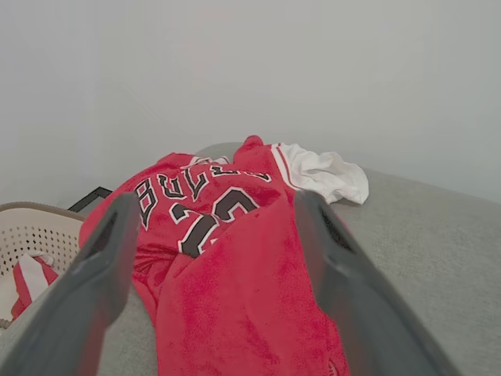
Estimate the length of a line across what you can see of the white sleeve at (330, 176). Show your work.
True span ≈ 12.0 cm
Endpoints: (273, 151), (368, 194)
Apparent span = √((368 − 273)² + (194 − 151)²) = 104 px
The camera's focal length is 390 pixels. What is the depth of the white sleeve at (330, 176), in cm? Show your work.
Distance from the camera = focal length × true span / apparent span = 390 × 12.0 / 104 = 45.0 cm
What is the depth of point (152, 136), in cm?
84.0
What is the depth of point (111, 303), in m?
0.077
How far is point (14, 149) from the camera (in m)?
0.767
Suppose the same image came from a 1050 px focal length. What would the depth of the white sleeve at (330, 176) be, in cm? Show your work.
Distance from the camera = focal length × true span / apparent span = 1050 × 12.0 / 104 = 121.2 cm
